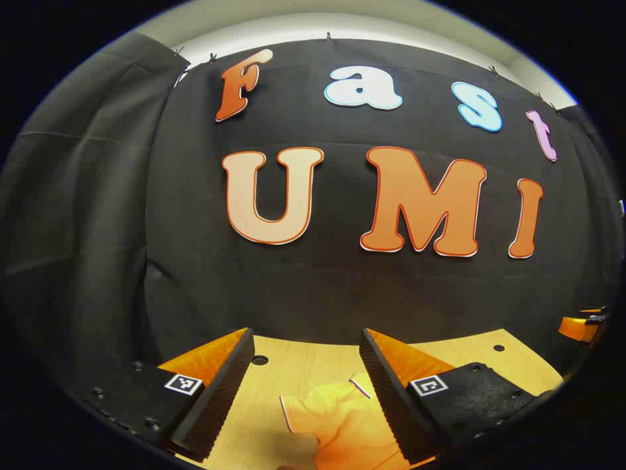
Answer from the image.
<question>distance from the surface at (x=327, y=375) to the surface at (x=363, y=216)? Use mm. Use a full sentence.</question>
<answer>The surface at (x=363, y=216) lies at a distance from the surface at (x=327, y=375) of about 522 millimeters.</answer>
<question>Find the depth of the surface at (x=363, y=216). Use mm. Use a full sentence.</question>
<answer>In this image, the depth of the surface at (x=363, y=216) is roughly 568 millimeters.</answer>
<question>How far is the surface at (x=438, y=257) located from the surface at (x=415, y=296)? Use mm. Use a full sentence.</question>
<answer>distance from the surface at (x=438, y=257) to the surface at (x=415, y=296) is roughly 155 millimeters</answer>
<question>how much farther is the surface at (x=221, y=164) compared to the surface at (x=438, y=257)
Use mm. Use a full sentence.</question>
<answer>The camera's distance to the surface at (x=221, y=164) is greater than its distance to the surface at (x=438, y=257) by 103 millimeters.</answer>
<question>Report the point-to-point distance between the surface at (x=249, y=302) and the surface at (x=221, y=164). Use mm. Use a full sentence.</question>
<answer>The 3D distance between the surface at (x=249, y=302) and the surface at (x=221, y=164) comes to 542 millimeters.</answer>
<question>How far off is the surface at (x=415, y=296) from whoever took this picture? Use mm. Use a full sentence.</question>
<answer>The estimated depth of the surface at (x=415, y=296) from the camera is 582 millimeters.</answer>
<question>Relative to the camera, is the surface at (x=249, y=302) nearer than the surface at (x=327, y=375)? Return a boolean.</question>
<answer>false</answer>
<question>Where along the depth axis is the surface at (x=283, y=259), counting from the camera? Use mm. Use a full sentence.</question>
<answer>The z-distance from the camera to the surface at (x=283, y=259) is 634 millimeters.</answer>
